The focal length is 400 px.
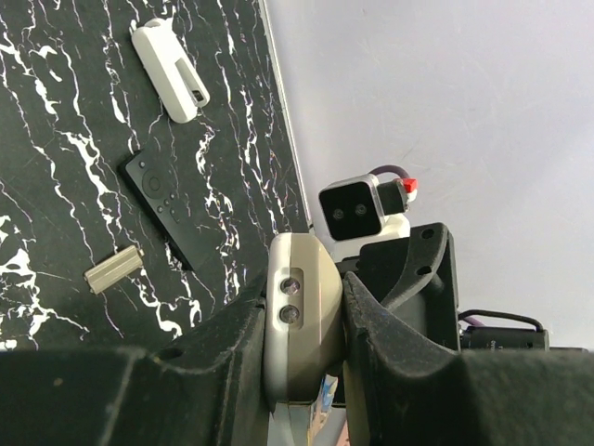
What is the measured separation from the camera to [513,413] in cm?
3.0

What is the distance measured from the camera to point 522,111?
0.608 m

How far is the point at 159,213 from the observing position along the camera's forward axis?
437 mm

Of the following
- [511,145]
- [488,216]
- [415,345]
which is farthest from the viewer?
[488,216]

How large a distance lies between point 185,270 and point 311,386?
1.358ft

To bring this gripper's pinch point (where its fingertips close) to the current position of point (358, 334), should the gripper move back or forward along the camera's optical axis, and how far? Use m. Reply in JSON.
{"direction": "back", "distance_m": 0.064}

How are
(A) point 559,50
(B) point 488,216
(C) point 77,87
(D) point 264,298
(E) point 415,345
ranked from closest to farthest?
(E) point 415,345, (D) point 264,298, (C) point 77,87, (A) point 559,50, (B) point 488,216

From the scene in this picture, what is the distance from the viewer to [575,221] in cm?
63.3

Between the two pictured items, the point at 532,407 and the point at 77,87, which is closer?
the point at 532,407

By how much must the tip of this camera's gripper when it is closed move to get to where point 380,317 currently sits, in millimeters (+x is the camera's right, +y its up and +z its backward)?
(16, -3, 54)

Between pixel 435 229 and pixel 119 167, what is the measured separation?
319 mm

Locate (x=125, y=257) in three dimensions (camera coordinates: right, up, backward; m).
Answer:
(-0.170, -0.035, -0.406)

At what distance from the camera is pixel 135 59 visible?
43.6 cm

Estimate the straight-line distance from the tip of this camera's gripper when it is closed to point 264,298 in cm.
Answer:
3.9

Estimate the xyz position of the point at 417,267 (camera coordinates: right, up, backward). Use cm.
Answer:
(6.5, -2.4, -21.5)

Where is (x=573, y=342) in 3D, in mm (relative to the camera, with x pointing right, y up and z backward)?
(515, -222, -717)

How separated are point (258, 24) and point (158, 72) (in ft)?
0.924

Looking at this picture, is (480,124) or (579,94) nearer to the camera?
(579,94)

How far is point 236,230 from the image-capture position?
580 millimetres

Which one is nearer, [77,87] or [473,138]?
[77,87]

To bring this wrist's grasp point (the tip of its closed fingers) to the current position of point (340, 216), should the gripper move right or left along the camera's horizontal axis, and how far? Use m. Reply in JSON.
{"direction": "right", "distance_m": 0.028}

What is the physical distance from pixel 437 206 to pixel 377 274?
0.524 meters

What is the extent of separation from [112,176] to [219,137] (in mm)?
183

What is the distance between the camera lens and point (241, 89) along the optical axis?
1.995 feet

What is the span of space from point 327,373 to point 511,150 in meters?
0.651

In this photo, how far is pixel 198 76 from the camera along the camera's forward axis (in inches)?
18.80

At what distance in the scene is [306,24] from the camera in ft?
2.339
